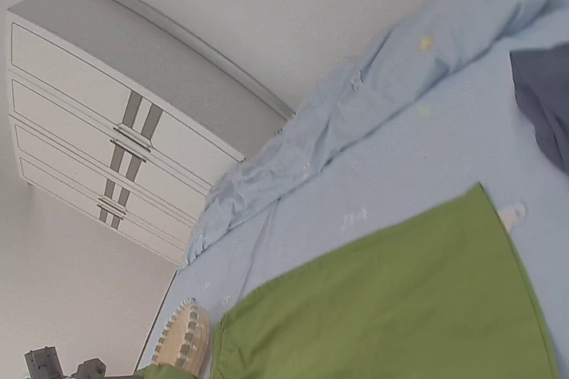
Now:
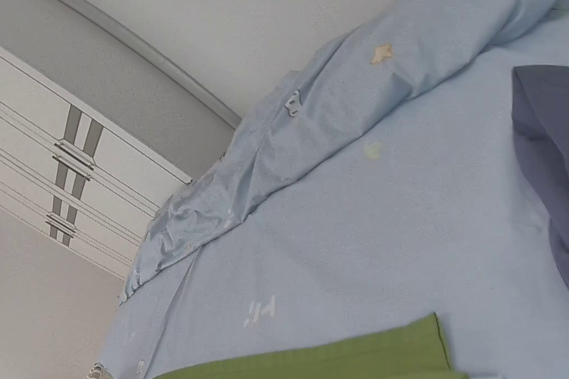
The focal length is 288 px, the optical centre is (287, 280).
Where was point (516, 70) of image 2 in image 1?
[511, 53]
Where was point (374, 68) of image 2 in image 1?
[421, 53]
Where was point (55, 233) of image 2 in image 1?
[105, 216]
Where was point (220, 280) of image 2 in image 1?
[307, 214]
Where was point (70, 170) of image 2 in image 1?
[126, 152]
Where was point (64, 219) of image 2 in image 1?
[116, 202]
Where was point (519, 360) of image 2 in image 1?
[526, 191]
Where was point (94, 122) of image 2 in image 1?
[153, 106]
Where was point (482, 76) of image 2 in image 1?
[496, 57]
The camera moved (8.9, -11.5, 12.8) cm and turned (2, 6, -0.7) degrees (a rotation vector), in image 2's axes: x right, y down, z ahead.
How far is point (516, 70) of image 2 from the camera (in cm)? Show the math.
In image 1: (511, 53)
Lens distortion: too large to triangulate
Depth ≈ 13.0 cm
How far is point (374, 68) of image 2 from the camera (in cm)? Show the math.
In image 1: (421, 53)
Lens distortion: too large to triangulate
Depth ≈ 31.2 cm
